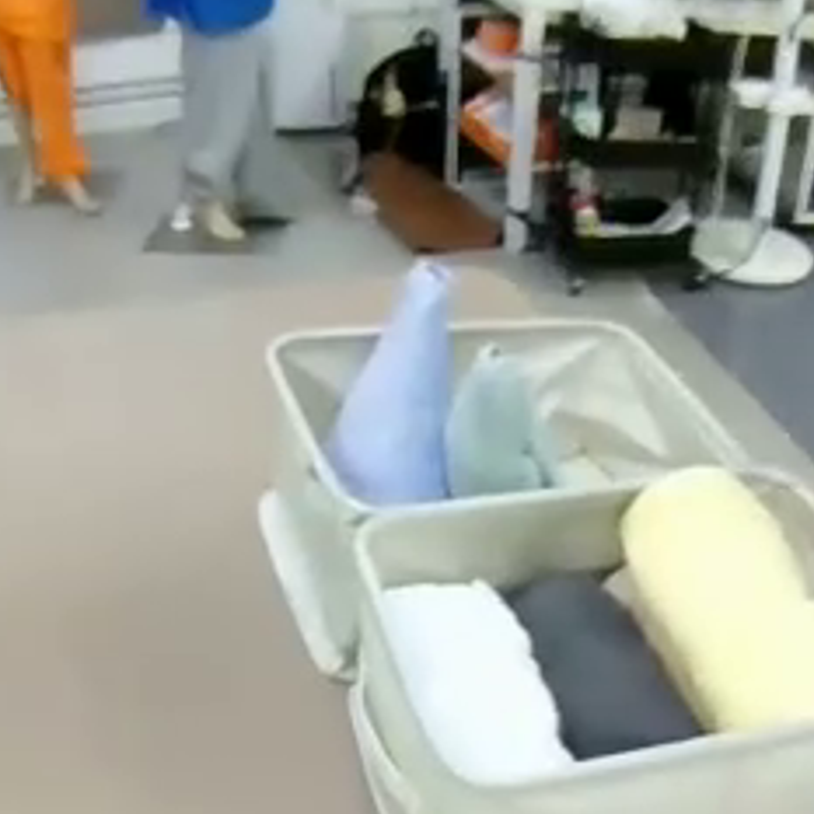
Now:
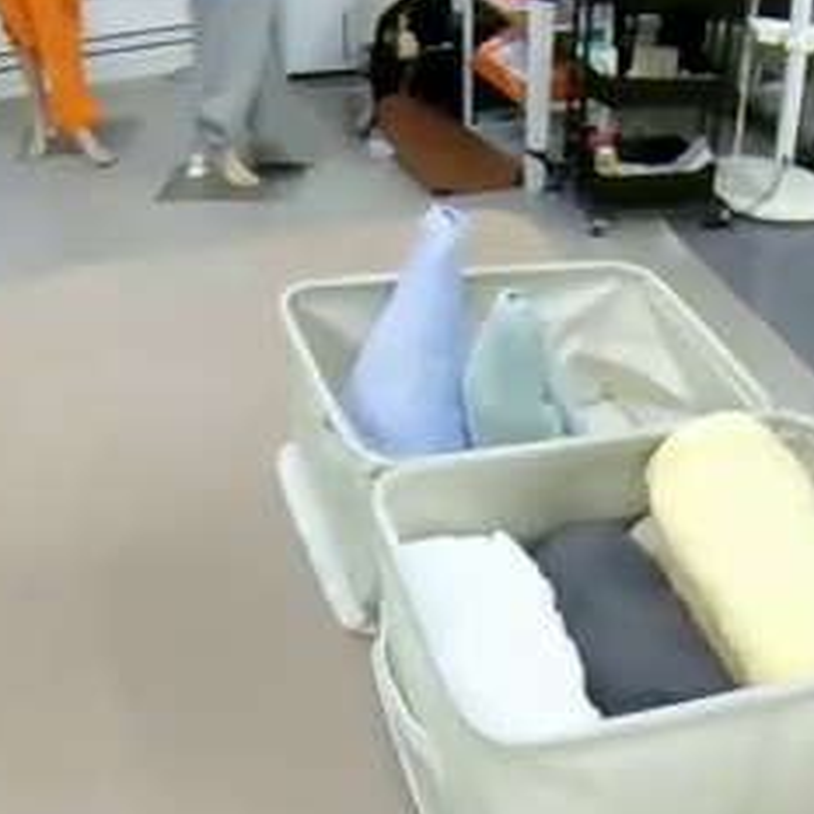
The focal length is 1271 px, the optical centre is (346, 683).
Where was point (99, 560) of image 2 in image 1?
[82, 602]
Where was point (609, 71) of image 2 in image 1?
[593, 132]
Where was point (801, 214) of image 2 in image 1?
[778, 277]
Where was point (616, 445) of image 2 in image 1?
[593, 498]
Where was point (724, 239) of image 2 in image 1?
[701, 300]
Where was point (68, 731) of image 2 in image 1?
[48, 768]
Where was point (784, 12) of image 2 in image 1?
[767, 75]
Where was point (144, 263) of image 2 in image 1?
[131, 311]
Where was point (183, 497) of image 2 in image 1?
[165, 542]
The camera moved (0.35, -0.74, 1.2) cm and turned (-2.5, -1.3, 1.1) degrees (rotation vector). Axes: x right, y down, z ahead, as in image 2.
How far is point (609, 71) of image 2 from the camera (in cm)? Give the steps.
Match in image 1: (593, 132)
Lens distortion: too large to triangulate
Depth by eye: about 295.6 cm
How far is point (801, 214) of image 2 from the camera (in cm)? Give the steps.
Match in image 1: (778, 277)
Lens distortion: too large to triangulate
Depth by eye: about 319.7 cm
